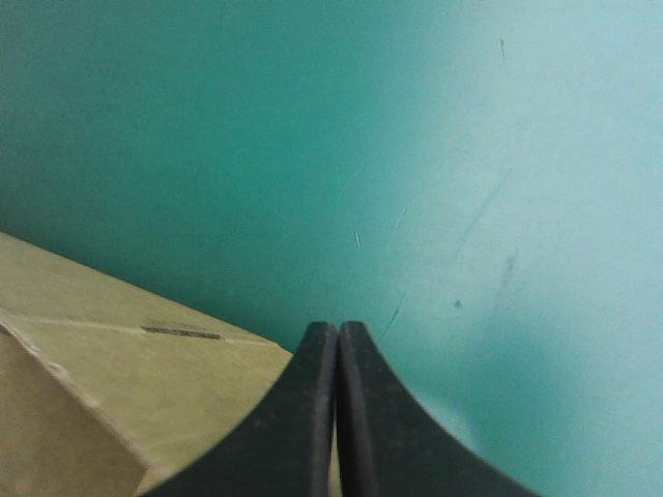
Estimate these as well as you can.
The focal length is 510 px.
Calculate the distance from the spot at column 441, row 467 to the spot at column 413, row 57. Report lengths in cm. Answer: around 32.7cm
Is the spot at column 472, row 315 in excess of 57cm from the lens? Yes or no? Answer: no
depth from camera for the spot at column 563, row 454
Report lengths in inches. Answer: around 10.6in
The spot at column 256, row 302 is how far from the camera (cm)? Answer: around 35.0cm
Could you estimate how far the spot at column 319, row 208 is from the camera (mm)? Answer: around 351mm
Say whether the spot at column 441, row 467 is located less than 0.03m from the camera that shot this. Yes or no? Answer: no
